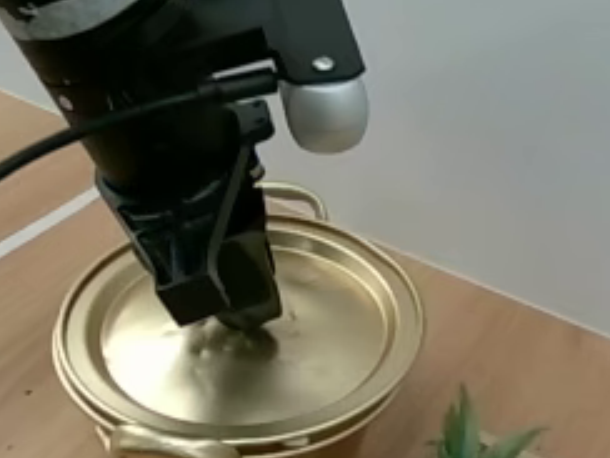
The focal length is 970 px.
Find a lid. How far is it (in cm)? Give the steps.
Location: (338, 349)
Endpoints: (61, 373), (418, 299)
Span in pixels = √((418 − 61)² + (373 − 299)²) = 365 px
Physical span ≈ 17.2 cm
Depth = focal length × physical span ÷ span in pixels = 970 × 17.2 ÷ 365 = 45.7 cm
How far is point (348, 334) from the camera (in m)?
0.473
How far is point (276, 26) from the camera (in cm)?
34.2
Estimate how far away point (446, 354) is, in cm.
58.5
